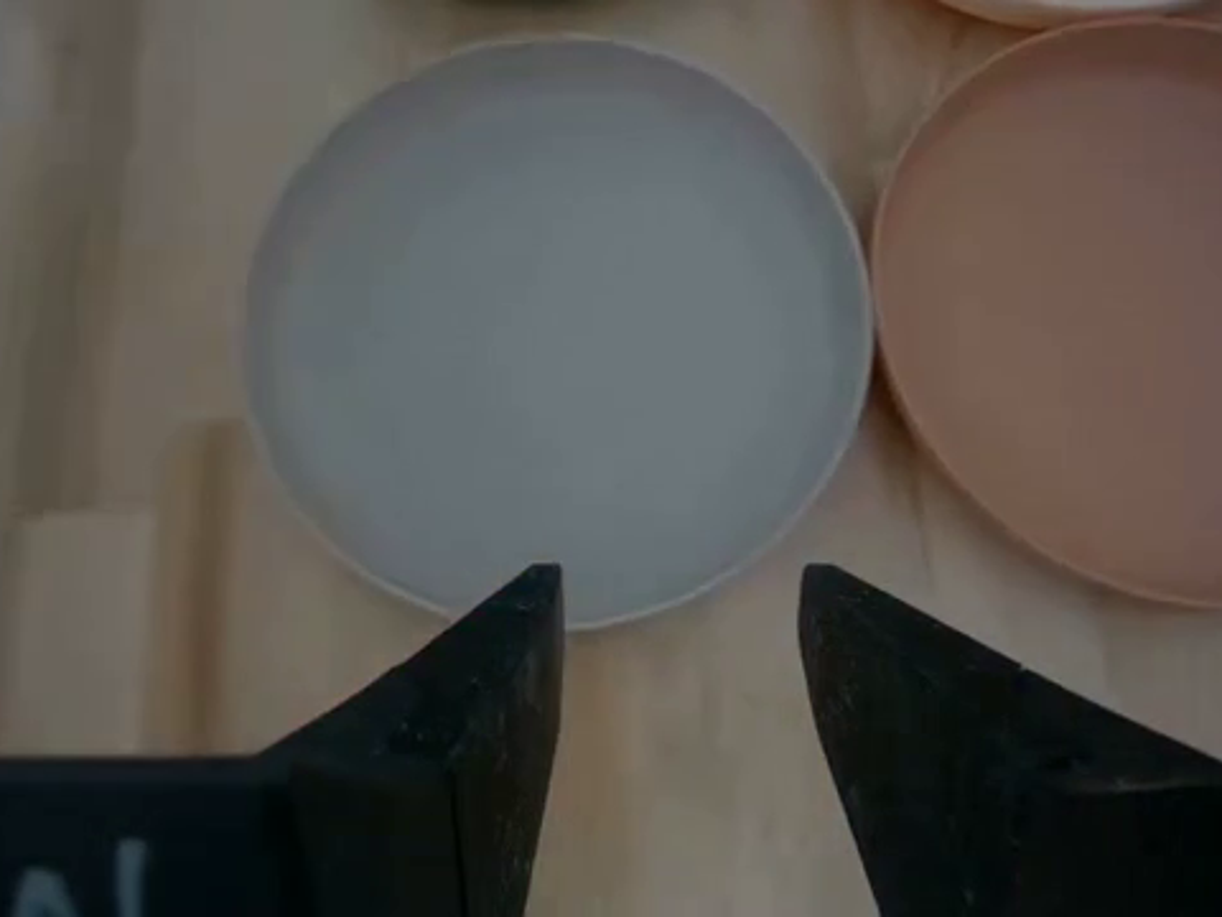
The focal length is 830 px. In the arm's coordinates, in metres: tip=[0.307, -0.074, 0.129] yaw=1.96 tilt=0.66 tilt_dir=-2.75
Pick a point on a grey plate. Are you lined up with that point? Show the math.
Grey plate: pixel (558, 317)
Spot straight below the gripper: (662, 677)
Offset right in the image ≈ -0.030 m
Offset up in the image ≈ 0.109 m
Image right, in the arm's axes = (cos(yaw), sin(yaw)) = (cos(1.96), sin(1.96)) = (-0.379, 0.925)
Image up, in the arm's axes = (-sin(yaw), cos(yaw)) = (-0.925, -0.379)
Move = offset right × image right + offset up × image up = -0.030 × (-0.379, 0.925) + 0.109 × (-0.925, -0.379) = (-0.089, -0.069) m
Target = tip + move = (0.307, -0.074) + (-0.089, -0.069) = (0.218, -0.143) m
Length of the move = √((-0.089)² + (-0.069)²) = 0.113 m
Lined up (within 0.02 m)? 0.113 ≥ 0.02, so no
